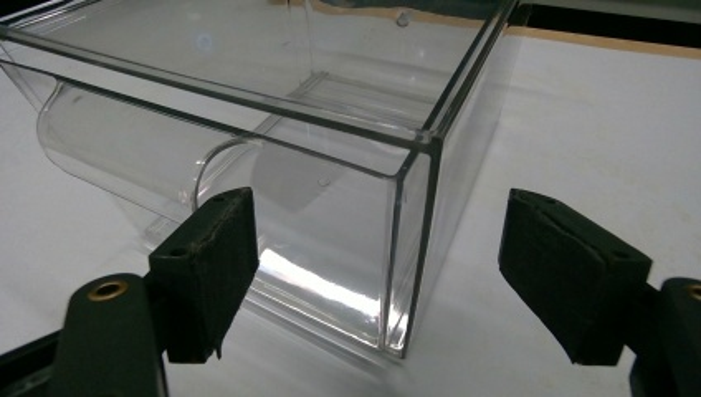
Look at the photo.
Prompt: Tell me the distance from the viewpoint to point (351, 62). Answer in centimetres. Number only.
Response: 29.3

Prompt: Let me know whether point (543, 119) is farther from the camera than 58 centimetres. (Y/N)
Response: N

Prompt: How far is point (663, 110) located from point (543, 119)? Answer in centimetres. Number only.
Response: 8.8

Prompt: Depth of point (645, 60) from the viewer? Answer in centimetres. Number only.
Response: 30.6

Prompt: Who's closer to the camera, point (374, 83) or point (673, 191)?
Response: point (673, 191)

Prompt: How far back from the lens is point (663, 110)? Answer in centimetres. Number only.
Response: 25.6

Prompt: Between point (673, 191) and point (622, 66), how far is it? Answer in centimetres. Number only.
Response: 15.0

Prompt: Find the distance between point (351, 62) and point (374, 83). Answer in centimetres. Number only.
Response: 2.6

